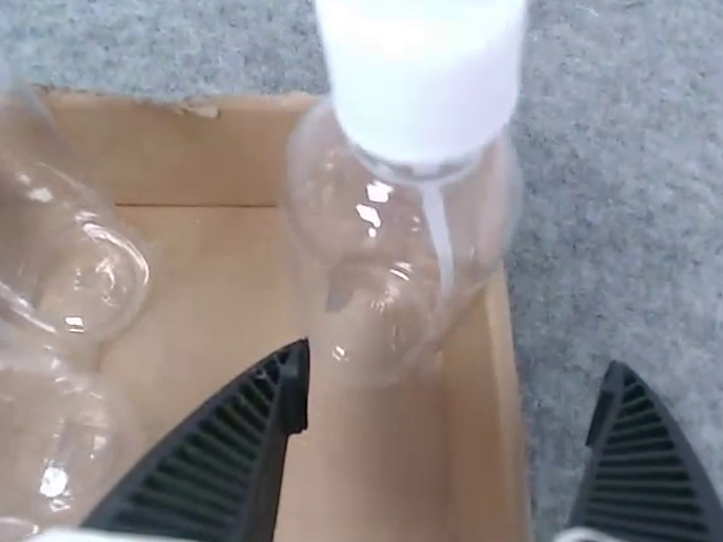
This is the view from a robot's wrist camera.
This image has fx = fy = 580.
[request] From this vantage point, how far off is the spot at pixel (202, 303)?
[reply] 20.9 cm
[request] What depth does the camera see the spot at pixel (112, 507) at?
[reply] 9.1 cm
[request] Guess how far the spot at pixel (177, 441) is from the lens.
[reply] 10.4 cm
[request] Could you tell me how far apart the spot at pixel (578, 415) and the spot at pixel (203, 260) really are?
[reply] 14.3 cm
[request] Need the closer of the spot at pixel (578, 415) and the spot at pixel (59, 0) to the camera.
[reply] the spot at pixel (578, 415)
